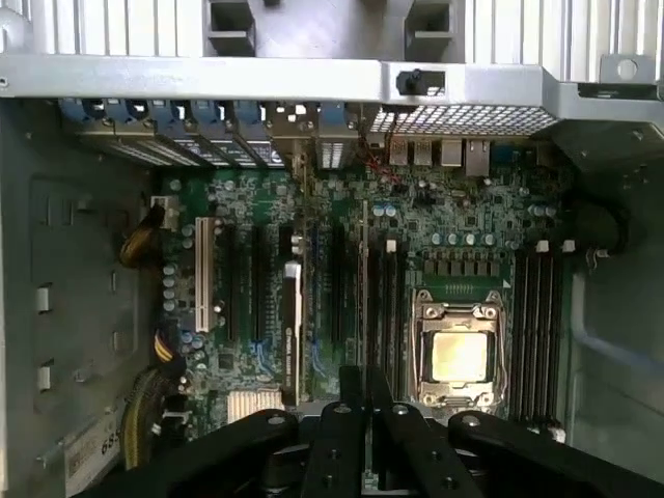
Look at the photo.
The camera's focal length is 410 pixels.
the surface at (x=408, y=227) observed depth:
31.9 centimeters
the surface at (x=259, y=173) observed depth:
31.5 centimeters
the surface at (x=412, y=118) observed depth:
24.4 centimeters
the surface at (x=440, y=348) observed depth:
31.7 centimeters
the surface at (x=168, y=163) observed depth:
29.0 centimeters
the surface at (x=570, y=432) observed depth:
32.2 centimeters
